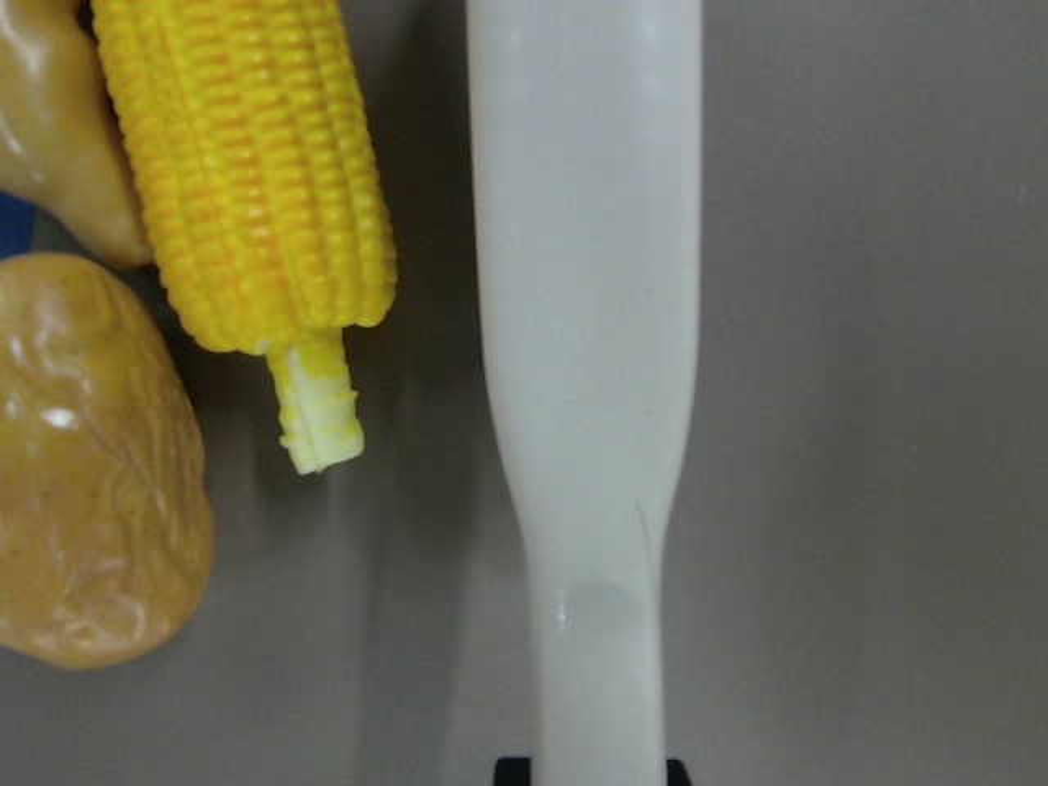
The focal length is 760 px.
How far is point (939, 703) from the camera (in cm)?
24.2
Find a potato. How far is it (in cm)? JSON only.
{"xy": [107, 528], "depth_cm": 16.2}
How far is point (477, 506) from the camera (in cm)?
21.2
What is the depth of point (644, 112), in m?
0.112
